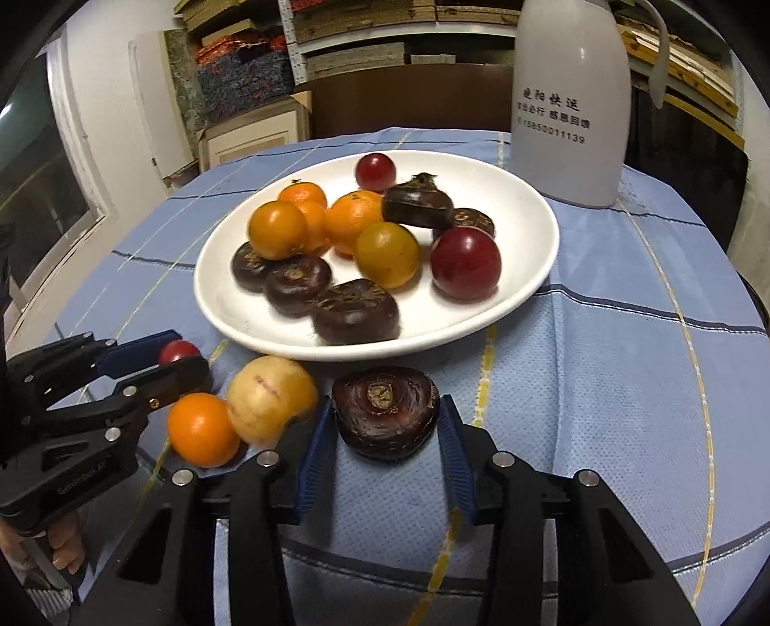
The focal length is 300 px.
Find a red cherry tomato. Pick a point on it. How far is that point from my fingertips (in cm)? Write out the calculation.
Where the fingertips would meet: at (389, 409), depth ≈ 12.9 cm
Red cherry tomato: at (466, 264), depth ≈ 14.0 cm
Forward = object depth - fingertip depth = 14.0 - 12.9 = 1.1 cm
Right of the fingertips ≈ 3.8 cm
Down from the fingertips ≈ -6.8 cm
Straight-line distance = √(forward² + right² + down²) = √(1.1² + 3.8² + (-6.8)²) = 7.9 cm
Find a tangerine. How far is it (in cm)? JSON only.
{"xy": [276, 225], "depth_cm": 15.2}
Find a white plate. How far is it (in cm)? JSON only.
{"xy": [525, 222], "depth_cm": 18.7}
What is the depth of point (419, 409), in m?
0.113
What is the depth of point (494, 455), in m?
0.077
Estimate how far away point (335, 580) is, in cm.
8.5
